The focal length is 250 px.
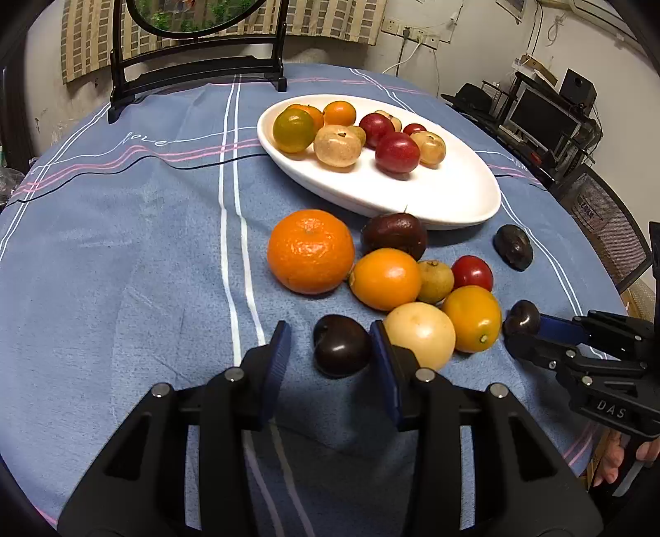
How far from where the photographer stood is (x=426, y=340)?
103mm

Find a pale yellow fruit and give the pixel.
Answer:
[421,335]

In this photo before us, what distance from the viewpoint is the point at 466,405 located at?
2.48 inches

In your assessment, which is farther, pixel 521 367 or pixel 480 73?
pixel 480 73

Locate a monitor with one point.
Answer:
(545, 120)

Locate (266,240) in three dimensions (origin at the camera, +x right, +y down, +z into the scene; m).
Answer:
(-0.040, -0.014, 0.156)

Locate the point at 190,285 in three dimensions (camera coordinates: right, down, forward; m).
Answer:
(-0.079, 0.013, 0.129)

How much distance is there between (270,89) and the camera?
397 mm

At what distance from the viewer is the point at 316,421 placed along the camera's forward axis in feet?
0.326

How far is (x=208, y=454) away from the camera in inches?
1.60

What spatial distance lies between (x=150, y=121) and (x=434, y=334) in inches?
16.53

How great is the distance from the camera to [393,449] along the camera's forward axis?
0.094m

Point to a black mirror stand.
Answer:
(199, 68)

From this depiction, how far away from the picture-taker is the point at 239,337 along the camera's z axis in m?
0.119

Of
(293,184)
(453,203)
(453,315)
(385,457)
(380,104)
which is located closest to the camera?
(385,457)

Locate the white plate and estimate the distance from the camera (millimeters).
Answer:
[454, 198], 228 millimeters

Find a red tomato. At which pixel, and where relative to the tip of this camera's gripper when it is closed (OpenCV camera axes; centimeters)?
(472, 273), offset (9.1, -2.8, 1.2)

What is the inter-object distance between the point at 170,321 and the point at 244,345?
43 mm

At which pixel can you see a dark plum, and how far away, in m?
[342, 351], 0.103 m

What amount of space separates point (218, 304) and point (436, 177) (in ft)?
0.802

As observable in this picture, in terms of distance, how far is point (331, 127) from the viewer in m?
0.203

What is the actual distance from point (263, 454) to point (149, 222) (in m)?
0.163

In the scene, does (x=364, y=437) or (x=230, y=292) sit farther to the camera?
(x=230, y=292)
